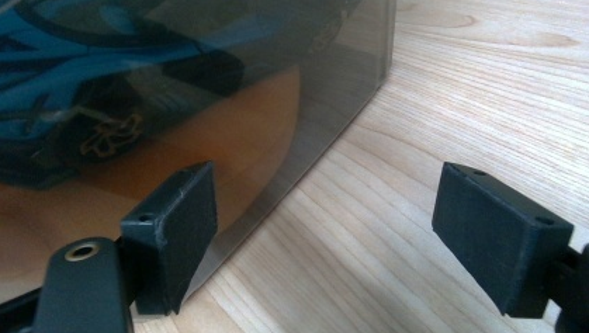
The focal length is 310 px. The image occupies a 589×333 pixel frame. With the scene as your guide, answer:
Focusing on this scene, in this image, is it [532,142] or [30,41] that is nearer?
[30,41]

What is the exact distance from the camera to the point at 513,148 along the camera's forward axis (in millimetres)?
135

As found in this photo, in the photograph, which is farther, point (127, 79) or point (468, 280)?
point (468, 280)

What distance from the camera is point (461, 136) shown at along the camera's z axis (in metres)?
0.146

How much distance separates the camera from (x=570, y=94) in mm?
141

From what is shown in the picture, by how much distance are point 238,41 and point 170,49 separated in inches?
0.86

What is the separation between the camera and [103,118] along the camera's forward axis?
7.8cm

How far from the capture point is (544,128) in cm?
13.6

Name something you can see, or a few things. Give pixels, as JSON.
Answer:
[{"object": "clear wall", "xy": [279, 97]}]

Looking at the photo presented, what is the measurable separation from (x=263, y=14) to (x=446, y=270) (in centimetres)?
11.4

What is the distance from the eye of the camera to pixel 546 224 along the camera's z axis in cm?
6.2

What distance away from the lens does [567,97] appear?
0.461 ft

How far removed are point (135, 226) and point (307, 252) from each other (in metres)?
0.089

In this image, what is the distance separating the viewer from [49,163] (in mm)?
75

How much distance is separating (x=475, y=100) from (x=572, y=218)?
0.067 metres

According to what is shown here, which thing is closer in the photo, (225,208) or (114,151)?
(114,151)

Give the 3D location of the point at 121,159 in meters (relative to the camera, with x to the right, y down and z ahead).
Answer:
(-0.046, -0.002, 0.081)

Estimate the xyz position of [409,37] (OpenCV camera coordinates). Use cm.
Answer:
(7.3, -8.2, 19.2)
